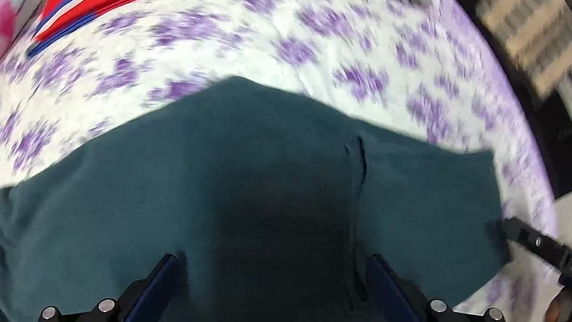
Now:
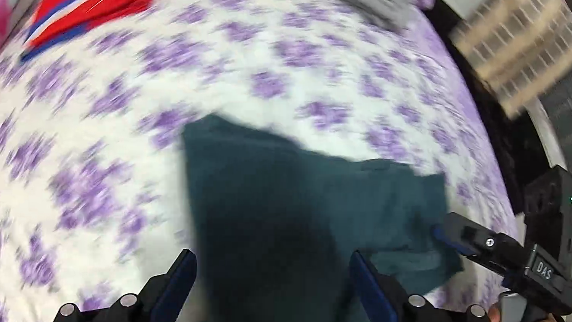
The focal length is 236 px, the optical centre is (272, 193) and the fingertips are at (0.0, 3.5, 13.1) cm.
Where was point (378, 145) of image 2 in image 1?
[422, 117]
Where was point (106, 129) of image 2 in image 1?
[113, 106]
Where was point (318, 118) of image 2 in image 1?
[356, 86]
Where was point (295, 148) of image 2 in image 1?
[334, 117]
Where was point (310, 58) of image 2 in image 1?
[338, 26]
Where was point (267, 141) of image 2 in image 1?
[302, 109]
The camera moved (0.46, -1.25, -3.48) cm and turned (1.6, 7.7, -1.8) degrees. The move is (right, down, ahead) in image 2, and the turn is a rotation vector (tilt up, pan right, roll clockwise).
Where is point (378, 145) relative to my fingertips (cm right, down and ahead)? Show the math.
Match in image 1: (422, 117)
Lens distortion: too large to triangulate
Depth by eye ~ 25.1 cm
Right of the camera ~ 12.4 cm
Down from the camera ~ -5.6 cm
Offset = (right, down, depth) - fingertips = (12.4, -5.6, 25.1) - (0.0, 3.5, 13.1) = (12.4, -9.1, 12.0) cm
Would closing now pinch that exact spot? no
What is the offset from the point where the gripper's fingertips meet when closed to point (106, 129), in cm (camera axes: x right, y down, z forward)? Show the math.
Match in image 1: (113, 106)
Lens distortion: noticeable, but triangulation still works here
Corrected for the turn = (113, 106) rotated by (-1.6, -7.7, 1.8) degrees = (67, 99)
Parallax in x = 67 - 106 = -39 px
Pixels from centre = 67 - 272 = -205 px
Depth = (focal length * move right - pixels from centre * move ahead) / parallax = (236 * 0.46 - (-205) * (-3.48)) / (-39) = (108.56 - 713.4) / (-39) = -604.84 / (-39) = 15.5 cm
Right of the camera ~ -13.7 cm
Down from the camera ~ -5.3 cm
Offset = (right, down, depth) - fingertips = (-13.7, -5.3, 15.5) - (0.0, 3.5, 13.1) = (-13.7, -8.8, 2.4) cm
Would closing now pinch that exact spot? no
